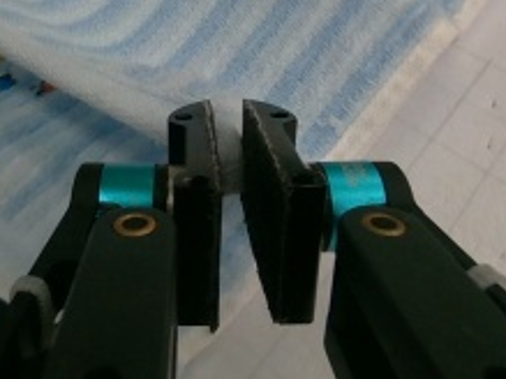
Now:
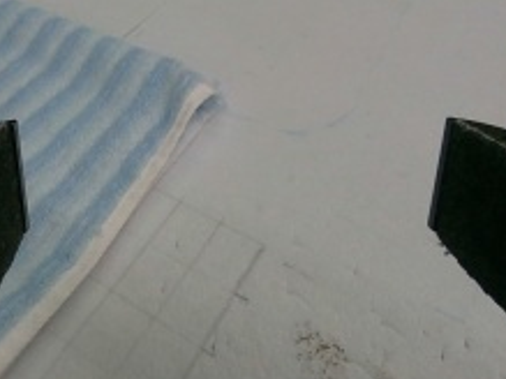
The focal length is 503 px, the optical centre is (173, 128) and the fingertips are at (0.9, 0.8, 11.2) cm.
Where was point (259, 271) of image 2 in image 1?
out of view
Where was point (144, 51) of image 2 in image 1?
out of view
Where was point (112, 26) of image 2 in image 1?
out of view
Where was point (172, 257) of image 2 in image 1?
[492, 116]
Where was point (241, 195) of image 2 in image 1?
out of view
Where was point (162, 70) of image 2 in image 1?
out of view
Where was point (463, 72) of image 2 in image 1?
out of view
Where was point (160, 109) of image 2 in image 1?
out of view
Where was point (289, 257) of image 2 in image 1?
out of view
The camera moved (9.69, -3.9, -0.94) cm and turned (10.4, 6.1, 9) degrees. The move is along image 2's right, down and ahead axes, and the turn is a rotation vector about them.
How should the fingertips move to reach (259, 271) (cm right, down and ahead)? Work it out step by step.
Same point in image 1: out of view, so can't triangulate
Estimated depth ≈ 19.4 cm
Right of the camera = (x - centre x) · depth / focal length = (259 - 173) · 19.4 / 503 = 3.3 cm
Down from the camera = (y - centre y) · depth / focal length = (271 - 128) · 19.4 / 503 = 5.5 cm
From the fingertips = (right, down, depth) - fingertips = (3.3, 5.5, 19.4) - (0.9, 0.8, 11.2) = (2.4, 4.7, 8.2) cm
Between the fingers? no
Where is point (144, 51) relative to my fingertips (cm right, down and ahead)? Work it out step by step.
Same point in image 1: out of view, so can't triangulate
Estimated depth ≈ 27.7 cm
Right of the camera = (x - centre x) · depth / focal length = (144 - 173) · 27.7 / 503 = -1.6 cm
Down from the camera = (y - centre y) · depth / focal length = (51 - 128) · 27.7 / 503 = -4.2 cm
From the fingertips = (right, down, depth) - fingertips = (-1.6, -4.2, 27.7) - (0.9, 0.8, 11.2) = (-2.5, -5.0, 16.5) cm
Between the fingers? no
